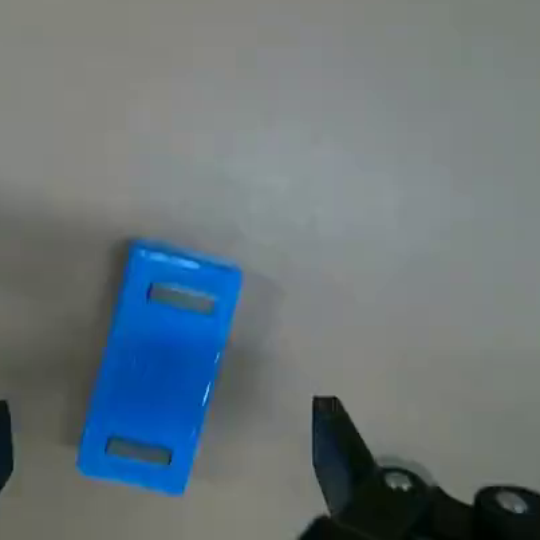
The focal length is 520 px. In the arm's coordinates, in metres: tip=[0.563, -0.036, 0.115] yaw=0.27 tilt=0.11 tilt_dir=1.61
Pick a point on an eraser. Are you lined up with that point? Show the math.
Eraser: at (162, 366)
Going straight down, the gripper lands at: (172, 342)
Gap right in the image ≈ -0.004 m
Gap up in the image ≈ -0.011 m
Image right, in the arm's axes = (cos(yaw), sin(yaw)) = (cos(0.27), sin(0.27)) = (0.964, 0.267)
Image up, in the arm's axes = (-sin(yaw), cos(yaw)) = (-0.267, 0.964)
Move = gap right × image right + gap up × image up = -0.004 × (0.964, 0.267) + (-0.011) × (-0.267, 0.964) = (-0.001, -0.012) m
New position = tip + move = (0.563, -0.036) + (-0.001, -0.012) = (0.562, -0.048) m
Distance to move = √((-0.001)² + (-0.012)²) = 0.012 m
Lined up (within 0.02 m)? 0.012 < 0.02, so yes
